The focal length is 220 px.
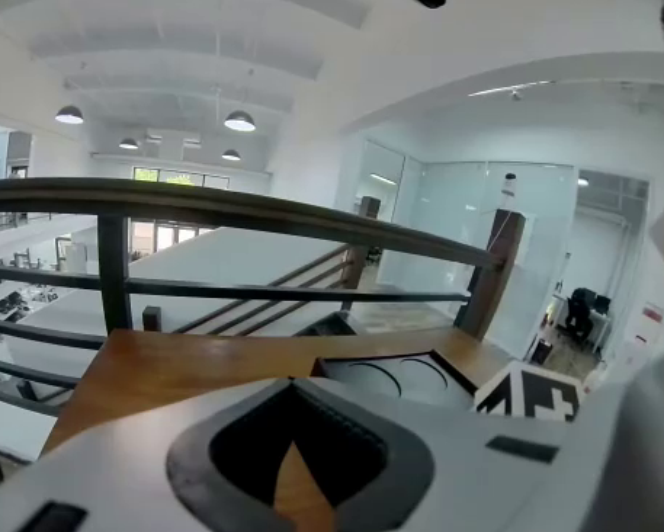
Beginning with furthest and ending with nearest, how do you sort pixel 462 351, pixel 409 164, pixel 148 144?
pixel 148 144 → pixel 409 164 → pixel 462 351

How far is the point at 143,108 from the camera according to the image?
3.558 metres

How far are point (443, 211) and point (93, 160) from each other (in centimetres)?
884.3

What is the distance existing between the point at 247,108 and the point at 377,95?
409.5 cm

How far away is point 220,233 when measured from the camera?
1899 millimetres

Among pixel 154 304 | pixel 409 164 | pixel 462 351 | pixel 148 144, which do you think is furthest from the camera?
pixel 148 144

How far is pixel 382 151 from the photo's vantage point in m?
3.662

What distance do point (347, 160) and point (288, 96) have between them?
108.14 inches

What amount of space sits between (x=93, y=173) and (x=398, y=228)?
314.68 inches

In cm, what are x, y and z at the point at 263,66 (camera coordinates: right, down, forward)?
(-106.5, -364.6, 302.1)

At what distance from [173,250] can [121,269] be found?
167.9 centimetres

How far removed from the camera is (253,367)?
0.361 m

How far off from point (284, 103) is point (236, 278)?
4756 mm

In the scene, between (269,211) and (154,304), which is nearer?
(269,211)

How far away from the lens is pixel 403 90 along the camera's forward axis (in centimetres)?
170.6

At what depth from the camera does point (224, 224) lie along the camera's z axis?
0.432 meters

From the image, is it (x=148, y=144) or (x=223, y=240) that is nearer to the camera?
(x=223, y=240)

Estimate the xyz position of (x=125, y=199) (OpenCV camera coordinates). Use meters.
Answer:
(-0.402, -0.136, 0.309)

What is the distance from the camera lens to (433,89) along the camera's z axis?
4.774ft

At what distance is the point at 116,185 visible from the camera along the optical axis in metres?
0.295

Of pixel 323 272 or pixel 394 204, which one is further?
pixel 394 204

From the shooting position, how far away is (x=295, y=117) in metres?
4.321

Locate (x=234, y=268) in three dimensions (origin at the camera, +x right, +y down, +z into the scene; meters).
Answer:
(-0.933, 0.022, 1.976)
